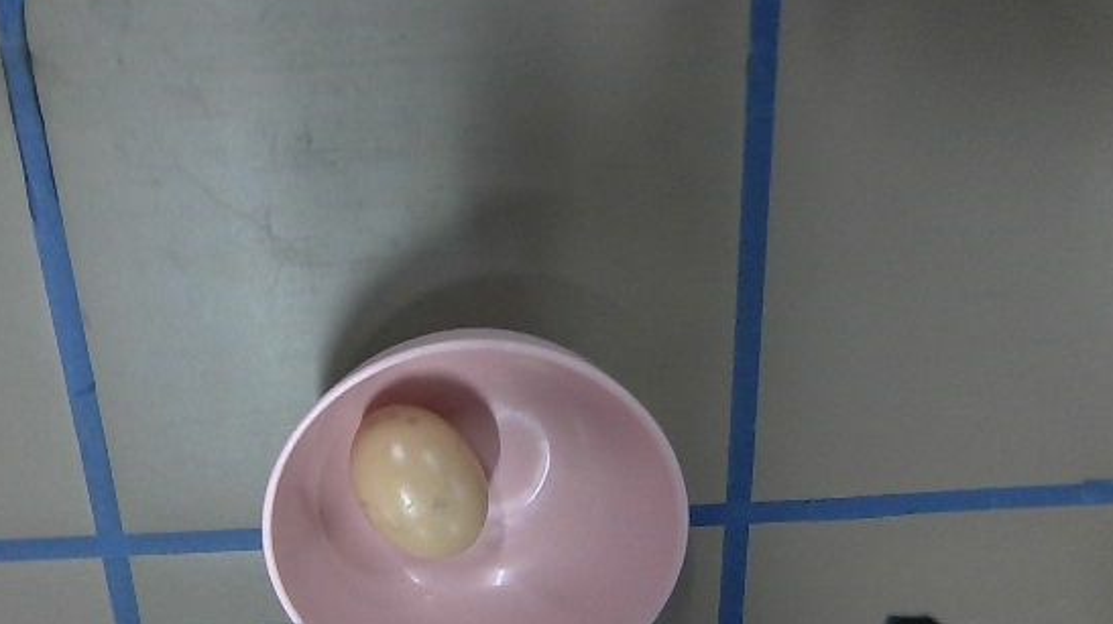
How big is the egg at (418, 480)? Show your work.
True span ≈ 5.5 cm
Edge pixels: (363, 425), (475, 537)
Span in the image = √((475 − 363)² + (537 − 425)²) = 158 px
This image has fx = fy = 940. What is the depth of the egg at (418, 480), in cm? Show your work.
Depth = focal length × true span ÷ span in the image = 940 × 5.5 ÷ 158 = 32.7 cm
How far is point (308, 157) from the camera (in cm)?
31.8
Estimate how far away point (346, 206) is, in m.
0.324
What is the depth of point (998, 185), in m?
0.332
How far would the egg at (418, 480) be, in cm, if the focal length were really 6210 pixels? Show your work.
Depth = focal length × true span ÷ span in the image = 6210 × 5.5 ÷ 158 = 216.2 cm
